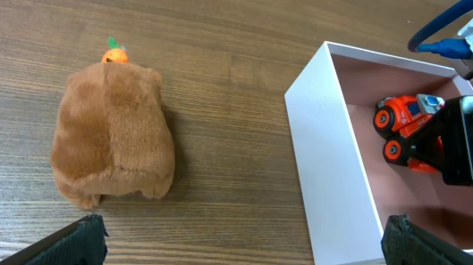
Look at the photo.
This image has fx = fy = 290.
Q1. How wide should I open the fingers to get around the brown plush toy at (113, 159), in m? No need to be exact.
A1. 0.07 m.

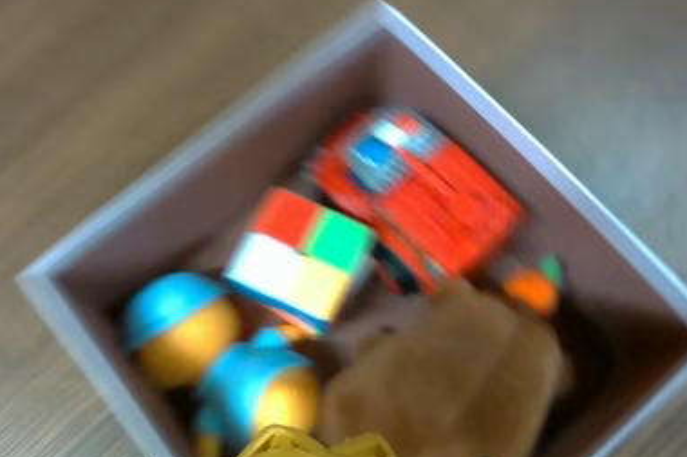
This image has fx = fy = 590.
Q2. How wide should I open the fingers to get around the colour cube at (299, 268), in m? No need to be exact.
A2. 0.06 m.

